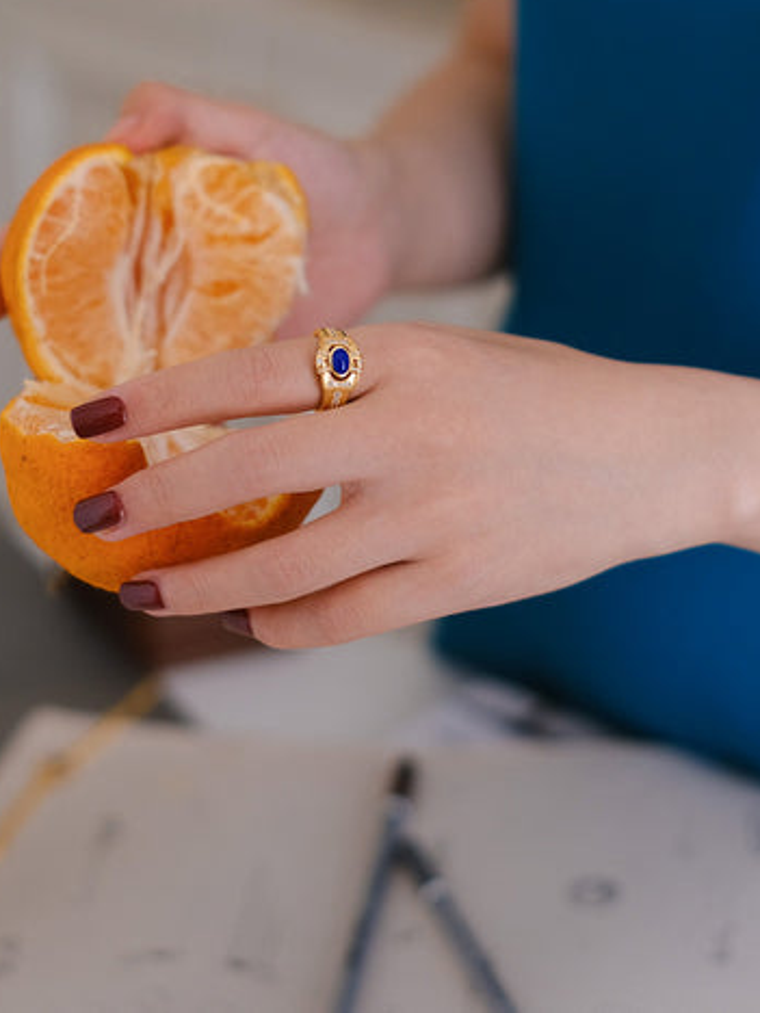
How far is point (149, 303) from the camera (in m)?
0.552
